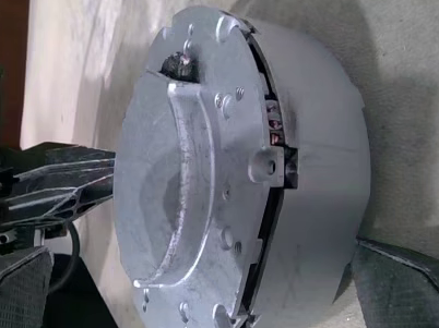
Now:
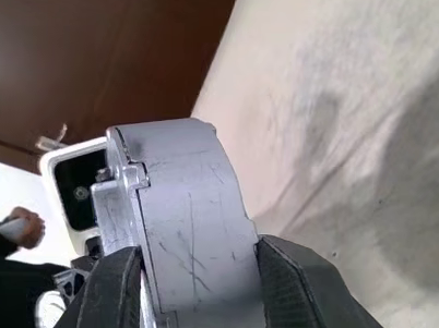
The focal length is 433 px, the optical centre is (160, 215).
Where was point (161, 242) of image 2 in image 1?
moved
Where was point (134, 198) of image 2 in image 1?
moved
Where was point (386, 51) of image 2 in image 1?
out of view
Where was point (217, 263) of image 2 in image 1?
moved
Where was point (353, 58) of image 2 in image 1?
out of view
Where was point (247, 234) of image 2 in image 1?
moved
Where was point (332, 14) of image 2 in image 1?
out of view
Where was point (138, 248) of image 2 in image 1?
on the gripper
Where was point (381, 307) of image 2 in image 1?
hidden
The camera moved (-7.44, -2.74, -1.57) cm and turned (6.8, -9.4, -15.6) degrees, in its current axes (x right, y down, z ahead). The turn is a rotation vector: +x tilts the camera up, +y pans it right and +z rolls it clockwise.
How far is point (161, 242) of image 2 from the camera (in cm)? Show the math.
Same point in image 1: it moved, so can't triangulate
Depth by eye ≈ 9.7 cm
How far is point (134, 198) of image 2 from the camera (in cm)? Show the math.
Same point in image 1: it moved, so can't triangulate
Depth by eye ≈ 9.9 cm
